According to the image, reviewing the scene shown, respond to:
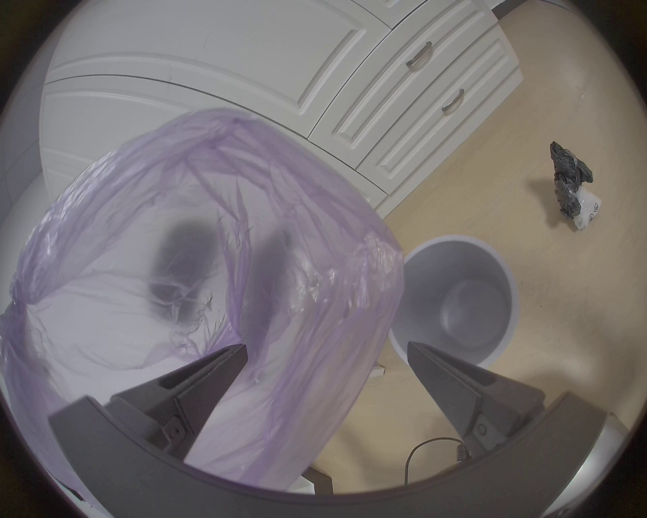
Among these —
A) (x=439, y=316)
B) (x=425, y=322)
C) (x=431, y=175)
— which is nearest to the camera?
(x=425, y=322)

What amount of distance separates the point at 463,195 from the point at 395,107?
33.7 centimetres

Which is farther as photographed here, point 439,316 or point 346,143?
point 346,143

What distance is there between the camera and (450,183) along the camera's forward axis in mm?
488

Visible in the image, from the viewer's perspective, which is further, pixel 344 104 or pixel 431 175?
pixel 431 175

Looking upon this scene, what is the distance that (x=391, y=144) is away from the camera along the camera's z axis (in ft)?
1.55

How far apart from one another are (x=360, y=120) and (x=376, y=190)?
256mm

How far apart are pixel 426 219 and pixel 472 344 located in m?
0.42

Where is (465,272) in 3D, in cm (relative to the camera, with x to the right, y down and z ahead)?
(32.2, 2.9, 32.7)

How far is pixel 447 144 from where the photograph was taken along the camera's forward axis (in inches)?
18.46

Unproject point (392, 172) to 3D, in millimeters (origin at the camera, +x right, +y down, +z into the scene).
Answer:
(243, -305, 551)

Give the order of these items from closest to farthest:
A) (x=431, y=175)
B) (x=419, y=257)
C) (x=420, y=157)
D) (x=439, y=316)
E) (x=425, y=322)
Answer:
(x=419, y=257) < (x=425, y=322) < (x=439, y=316) < (x=420, y=157) < (x=431, y=175)

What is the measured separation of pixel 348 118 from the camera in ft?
1.32

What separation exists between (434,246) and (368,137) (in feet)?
1.26

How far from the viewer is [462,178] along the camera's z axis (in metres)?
0.45

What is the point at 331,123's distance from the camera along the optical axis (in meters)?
0.41

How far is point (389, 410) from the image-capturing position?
0.44 meters

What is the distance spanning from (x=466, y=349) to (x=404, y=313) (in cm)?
21.2

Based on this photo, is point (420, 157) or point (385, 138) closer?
point (385, 138)

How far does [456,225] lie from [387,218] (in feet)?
0.99

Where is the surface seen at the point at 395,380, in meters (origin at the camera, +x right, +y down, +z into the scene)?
(0.231, 0.389, 0.467)

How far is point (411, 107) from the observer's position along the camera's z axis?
373mm

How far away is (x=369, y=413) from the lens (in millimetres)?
485
